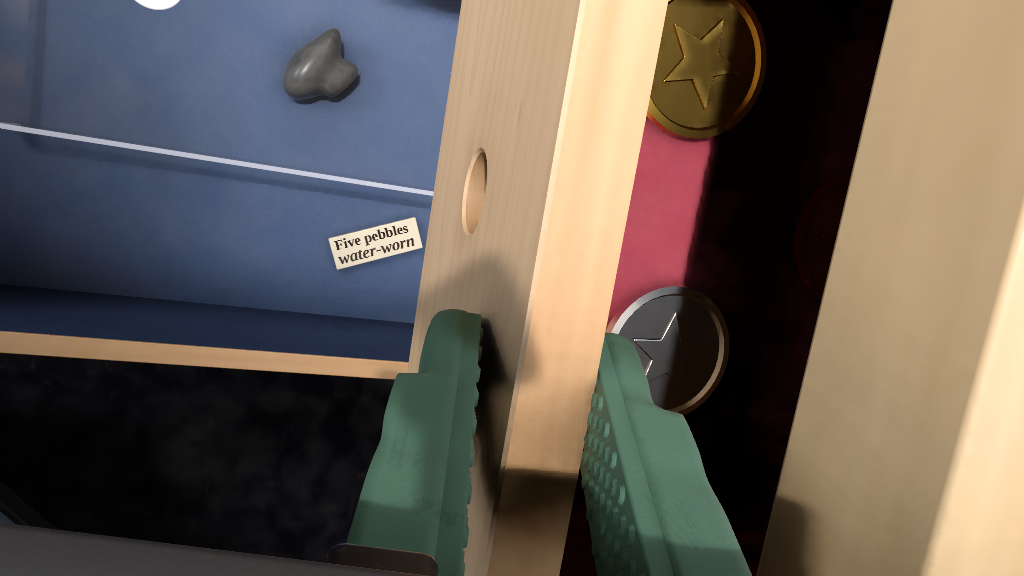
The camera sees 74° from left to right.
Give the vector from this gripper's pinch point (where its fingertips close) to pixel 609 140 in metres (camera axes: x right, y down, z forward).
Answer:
(0.014, -0.043, -0.029)

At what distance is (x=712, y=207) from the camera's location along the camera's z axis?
0.798 feet

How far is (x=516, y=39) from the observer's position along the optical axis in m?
0.151

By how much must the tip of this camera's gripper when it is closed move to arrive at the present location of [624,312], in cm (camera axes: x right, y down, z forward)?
(3.5, -0.8, 8.4)

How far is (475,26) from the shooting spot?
0.191 m

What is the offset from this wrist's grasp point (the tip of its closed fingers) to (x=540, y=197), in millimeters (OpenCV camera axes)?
(2, -33, -27)

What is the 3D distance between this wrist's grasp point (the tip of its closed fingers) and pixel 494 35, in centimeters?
8.2

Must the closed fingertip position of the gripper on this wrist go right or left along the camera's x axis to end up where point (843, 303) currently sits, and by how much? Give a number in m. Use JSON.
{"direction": "right", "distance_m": 0.062}

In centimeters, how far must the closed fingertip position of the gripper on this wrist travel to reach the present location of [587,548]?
9.5

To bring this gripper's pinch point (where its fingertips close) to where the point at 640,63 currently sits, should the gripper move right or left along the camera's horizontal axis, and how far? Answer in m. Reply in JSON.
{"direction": "right", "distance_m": 0.019}

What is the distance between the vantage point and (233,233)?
0.441 m

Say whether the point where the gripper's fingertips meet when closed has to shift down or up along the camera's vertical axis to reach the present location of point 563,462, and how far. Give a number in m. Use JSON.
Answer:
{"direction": "down", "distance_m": 0.018}

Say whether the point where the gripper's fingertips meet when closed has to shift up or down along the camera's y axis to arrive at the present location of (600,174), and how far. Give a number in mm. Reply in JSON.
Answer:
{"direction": "up", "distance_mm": 37}

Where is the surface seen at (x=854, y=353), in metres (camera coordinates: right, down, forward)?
(0.065, 0.012, 0.130)

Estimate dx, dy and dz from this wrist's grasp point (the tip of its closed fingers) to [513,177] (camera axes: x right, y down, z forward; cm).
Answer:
(-0.3, -3.9, -1.0)

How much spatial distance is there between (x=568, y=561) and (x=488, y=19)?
15.8 cm

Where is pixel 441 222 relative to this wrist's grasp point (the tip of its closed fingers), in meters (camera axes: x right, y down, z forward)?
(-0.025, -0.036, 0.054)

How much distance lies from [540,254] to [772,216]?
158 millimetres

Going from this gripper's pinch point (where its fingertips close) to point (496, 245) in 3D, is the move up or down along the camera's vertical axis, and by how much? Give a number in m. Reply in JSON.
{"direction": "up", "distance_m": 0.025}
